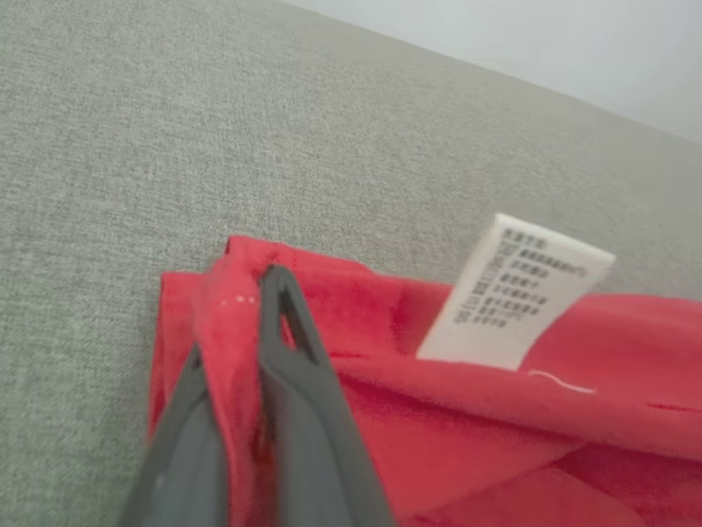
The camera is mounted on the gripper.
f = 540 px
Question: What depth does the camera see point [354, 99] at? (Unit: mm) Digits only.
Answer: 263

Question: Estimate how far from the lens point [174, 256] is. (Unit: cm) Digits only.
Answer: 14.7

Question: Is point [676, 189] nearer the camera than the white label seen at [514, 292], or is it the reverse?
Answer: white label seen at [514, 292]

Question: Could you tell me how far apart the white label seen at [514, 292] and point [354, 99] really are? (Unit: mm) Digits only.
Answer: 175

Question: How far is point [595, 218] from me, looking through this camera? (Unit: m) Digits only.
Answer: 0.288

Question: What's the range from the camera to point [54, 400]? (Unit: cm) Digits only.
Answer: 10.9

